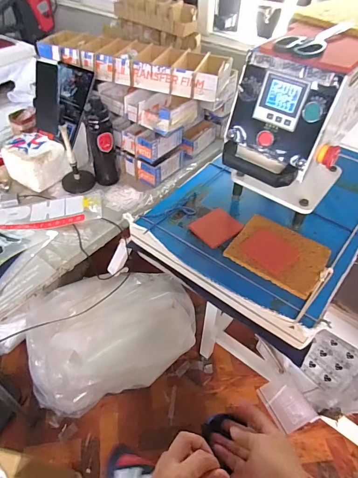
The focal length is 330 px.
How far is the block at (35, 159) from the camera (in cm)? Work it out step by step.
Opposite edges: (3, 163), (69, 163)
Real size ≈ 21.8 cm
Size in the image = 69 − 3 = 66 px
Distance = focal length × real size ÷ size in the image = 330 × 21.8 ÷ 66 = 109.0 cm
